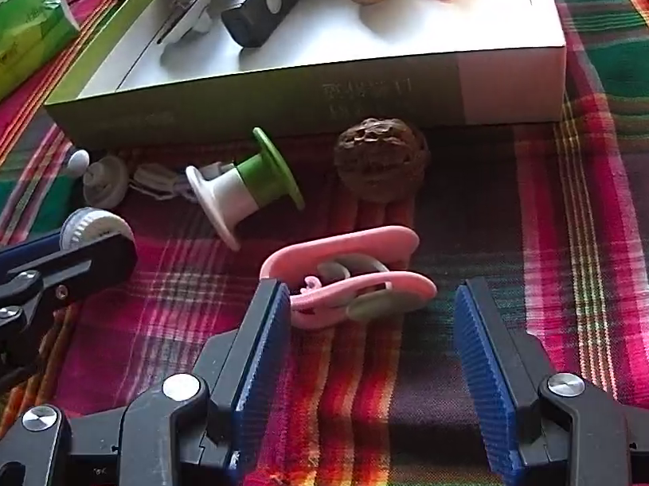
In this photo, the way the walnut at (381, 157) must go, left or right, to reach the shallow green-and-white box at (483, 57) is right.
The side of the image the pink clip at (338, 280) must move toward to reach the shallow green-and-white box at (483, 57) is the right.
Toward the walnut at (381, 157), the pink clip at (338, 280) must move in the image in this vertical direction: up.
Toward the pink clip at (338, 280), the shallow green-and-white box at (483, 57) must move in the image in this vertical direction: down.
